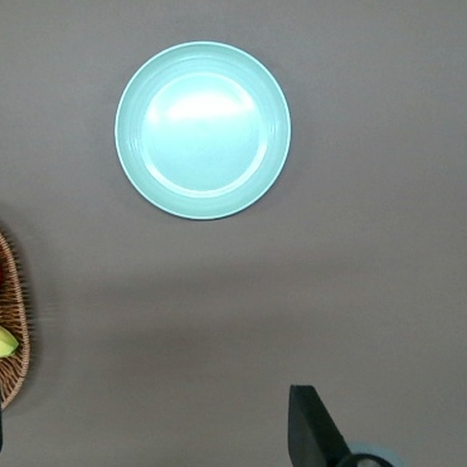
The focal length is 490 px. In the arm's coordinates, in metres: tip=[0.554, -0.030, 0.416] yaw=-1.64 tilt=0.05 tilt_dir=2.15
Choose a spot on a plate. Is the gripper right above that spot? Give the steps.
Plate: at (203, 122)
Going straight down, the gripper lands at: (183, 221)
Error right in the image ≈ 0.026 m
Error up in the image ≈ 0.115 m
Image right, in the arm's axes = (cos(yaw), sin(yaw)) = (cos(-1.64), sin(-1.64)) = (-0.069, -0.998)
Image up, in the arm's axes = (-sin(yaw), cos(yaw)) = (0.998, -0.069)
Move = error right × image right + error up × image up = 0.026 × (-0.069, -0.998) + 0.115 × (0.998, -0.069) = (0.113, -0.034) m
Target = tip + move = (0.554, -0.030) + (0.113, -0.034) = (0.667, -0.064) m
Length of the move = √(0.113² + (-0.034)²) = 0.118 m
Lined up (within 0.02 m)? 0.118 ≥ 0.02, so no
